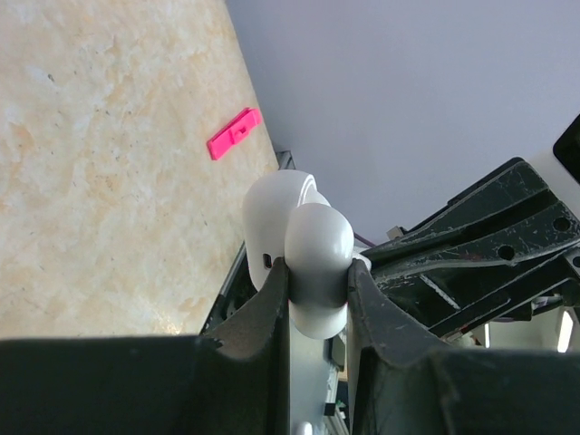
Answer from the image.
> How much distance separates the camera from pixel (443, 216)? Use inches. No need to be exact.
8 in
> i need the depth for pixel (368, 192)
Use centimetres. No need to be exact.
84 cm
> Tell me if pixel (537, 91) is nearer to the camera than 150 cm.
yep
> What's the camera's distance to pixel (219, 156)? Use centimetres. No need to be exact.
54 cm
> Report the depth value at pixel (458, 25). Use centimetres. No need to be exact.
60 cm
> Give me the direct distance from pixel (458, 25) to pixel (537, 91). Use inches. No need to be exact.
7 in
